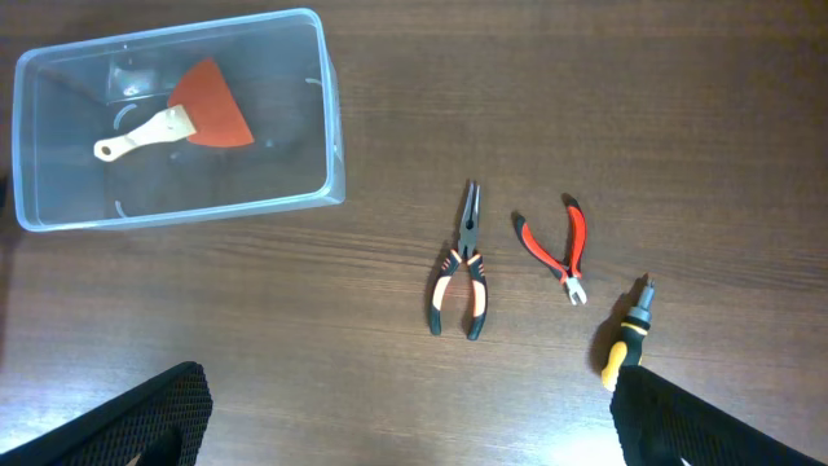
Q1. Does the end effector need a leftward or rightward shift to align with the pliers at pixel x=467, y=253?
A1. Looks like right.

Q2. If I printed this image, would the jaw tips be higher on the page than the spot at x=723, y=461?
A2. Yes.

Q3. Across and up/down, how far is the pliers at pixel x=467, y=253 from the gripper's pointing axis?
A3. It's 5.9 centimeters right and 13.7 centimeters down in the gripper's frame.

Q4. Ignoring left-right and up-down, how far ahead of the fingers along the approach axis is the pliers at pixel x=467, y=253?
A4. 32.9 centimeters more.

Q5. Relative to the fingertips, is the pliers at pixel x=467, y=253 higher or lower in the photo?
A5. The pliers at pixel x=467, y=253 is higher in the photo.

